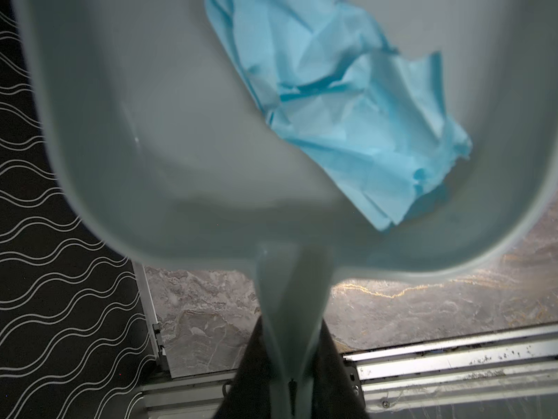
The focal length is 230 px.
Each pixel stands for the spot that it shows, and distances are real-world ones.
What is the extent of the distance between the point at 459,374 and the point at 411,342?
77 millimetres

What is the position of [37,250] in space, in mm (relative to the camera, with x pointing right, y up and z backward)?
(-353, -56, -371)

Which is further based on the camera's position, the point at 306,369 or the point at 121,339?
the point at 121,339

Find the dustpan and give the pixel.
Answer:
(181, 145)

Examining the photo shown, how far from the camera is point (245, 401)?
0.063m

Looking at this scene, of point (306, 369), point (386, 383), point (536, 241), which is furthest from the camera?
point (386, 383)

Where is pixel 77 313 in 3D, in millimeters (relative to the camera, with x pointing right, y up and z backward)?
(-319, -154, -404)

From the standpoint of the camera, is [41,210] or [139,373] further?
[139,373]

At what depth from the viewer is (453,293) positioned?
1.105 feet

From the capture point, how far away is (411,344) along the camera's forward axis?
360 millimetres

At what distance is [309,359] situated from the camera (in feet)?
0.241

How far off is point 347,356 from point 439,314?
0.155 meters

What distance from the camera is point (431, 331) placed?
0.349 meters

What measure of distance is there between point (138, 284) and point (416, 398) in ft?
1.747

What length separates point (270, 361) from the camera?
0.073m

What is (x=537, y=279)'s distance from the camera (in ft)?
1.015

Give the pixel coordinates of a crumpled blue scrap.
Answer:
[345, 109]

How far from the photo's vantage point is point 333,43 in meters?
0.062

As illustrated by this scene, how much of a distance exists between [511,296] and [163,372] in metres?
0.601
